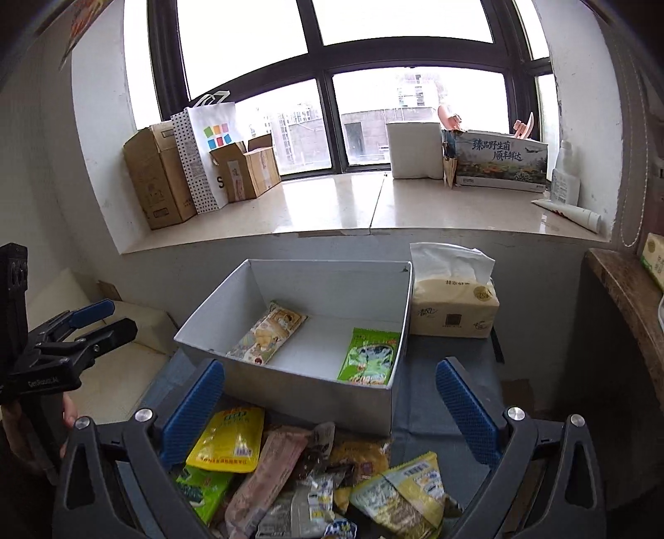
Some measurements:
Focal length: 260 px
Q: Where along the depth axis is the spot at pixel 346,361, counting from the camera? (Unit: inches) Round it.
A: 14 in
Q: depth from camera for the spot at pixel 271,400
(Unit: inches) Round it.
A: 12 in
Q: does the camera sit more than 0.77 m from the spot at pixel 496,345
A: no
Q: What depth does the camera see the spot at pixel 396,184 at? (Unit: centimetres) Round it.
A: 67 cm
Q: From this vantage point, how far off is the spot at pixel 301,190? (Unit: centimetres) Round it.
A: 78 cm
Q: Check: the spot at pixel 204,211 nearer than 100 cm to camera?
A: yes
